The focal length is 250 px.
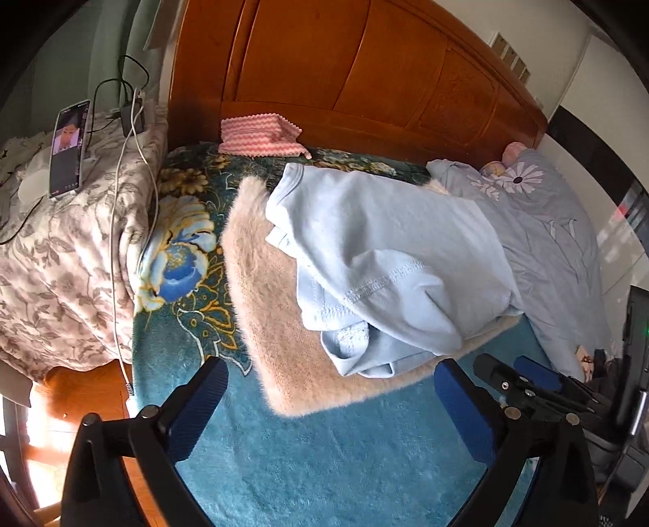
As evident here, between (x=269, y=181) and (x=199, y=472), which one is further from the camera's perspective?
(x=269, y=181)

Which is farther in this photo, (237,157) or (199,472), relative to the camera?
(237,157)

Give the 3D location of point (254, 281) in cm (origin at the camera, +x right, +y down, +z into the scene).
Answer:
(-5.0, -0.3, 16.6)

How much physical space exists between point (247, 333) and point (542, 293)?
67.4 centimetres

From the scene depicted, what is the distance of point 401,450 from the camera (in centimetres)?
24.1

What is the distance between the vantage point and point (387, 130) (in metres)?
0.638

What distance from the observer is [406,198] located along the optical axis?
209 millimetres

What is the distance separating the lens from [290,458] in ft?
0.677

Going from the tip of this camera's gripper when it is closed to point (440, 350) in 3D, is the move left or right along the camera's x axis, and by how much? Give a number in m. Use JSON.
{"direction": "right", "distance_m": 0.062}

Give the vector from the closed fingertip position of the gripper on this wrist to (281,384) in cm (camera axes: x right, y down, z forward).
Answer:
(-2.8, 2.7, 1.4)

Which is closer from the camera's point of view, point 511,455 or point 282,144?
point 511,455

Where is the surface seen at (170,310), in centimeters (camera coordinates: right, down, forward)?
(-18.4, 2.9, 25.1)

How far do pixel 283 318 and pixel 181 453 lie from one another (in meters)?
0.107

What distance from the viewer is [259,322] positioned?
154mm

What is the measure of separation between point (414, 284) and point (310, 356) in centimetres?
7.7

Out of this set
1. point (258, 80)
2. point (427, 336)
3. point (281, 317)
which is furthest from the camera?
point (258, 80)

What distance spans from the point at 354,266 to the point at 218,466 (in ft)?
0.744

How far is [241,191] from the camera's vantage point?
208 millimetres

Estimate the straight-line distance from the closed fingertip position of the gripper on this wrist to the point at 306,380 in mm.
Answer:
33

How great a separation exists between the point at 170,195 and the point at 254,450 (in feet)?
1.318

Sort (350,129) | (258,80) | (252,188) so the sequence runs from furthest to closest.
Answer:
(350,129)
(258,80)
(252,188)

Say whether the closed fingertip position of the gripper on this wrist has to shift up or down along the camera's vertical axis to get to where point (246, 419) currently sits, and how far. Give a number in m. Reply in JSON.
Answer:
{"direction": "down", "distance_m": 0.100}

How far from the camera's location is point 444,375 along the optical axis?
0.311ft

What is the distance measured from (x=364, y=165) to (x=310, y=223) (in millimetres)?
563

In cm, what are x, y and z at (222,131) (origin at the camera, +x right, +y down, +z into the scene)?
(-25.1, -36.8, 47.4)

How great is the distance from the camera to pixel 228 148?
18.26 inches

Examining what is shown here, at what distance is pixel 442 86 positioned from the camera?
528 millimetres
